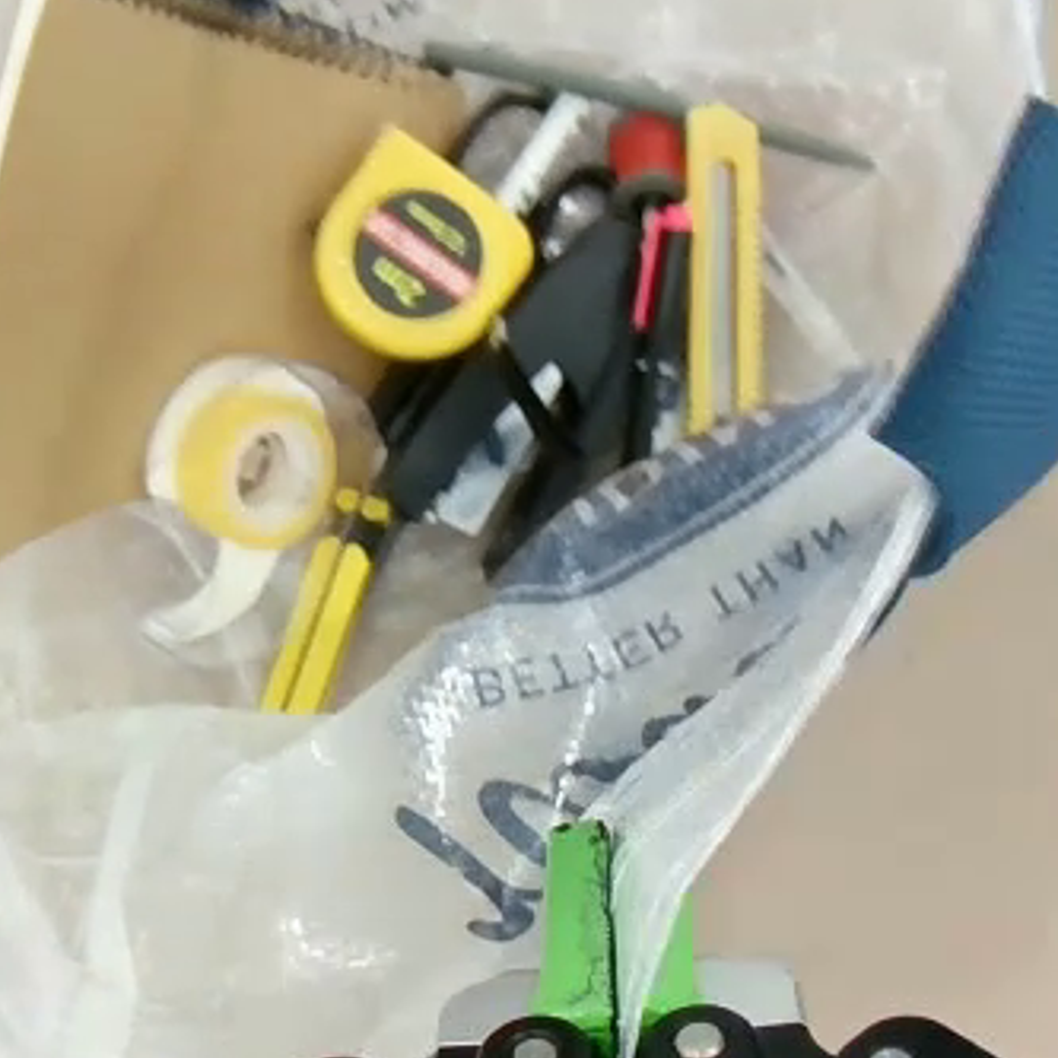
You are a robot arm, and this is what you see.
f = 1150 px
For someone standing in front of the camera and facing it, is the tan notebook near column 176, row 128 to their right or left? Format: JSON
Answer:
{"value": "right"}
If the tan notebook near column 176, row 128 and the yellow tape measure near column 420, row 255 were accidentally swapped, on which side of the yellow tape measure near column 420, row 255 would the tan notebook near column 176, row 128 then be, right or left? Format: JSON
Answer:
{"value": "right"}
